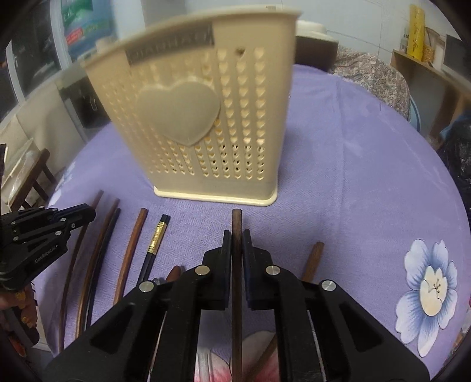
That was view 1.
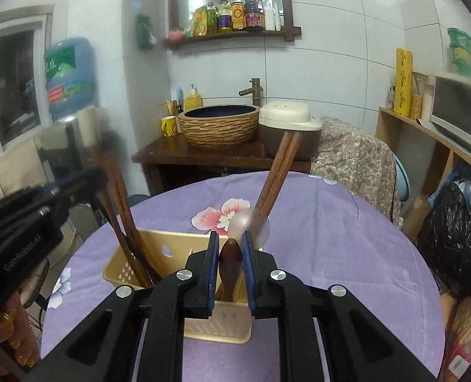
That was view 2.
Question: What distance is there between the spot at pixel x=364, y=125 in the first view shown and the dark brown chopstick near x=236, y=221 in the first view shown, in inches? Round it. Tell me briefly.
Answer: approx 11 inches

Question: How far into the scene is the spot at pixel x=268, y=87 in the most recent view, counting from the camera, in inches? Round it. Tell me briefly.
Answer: The depth is 39 inches.

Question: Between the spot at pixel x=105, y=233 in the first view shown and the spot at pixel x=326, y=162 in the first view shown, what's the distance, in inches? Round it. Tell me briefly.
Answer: Best guess: 11 inches.

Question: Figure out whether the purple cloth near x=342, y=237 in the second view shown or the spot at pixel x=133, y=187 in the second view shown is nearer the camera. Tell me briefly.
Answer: The purple cloth near x=342, y=237 in the second view shown.

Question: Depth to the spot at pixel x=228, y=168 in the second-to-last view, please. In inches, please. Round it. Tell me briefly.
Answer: 5 inches.

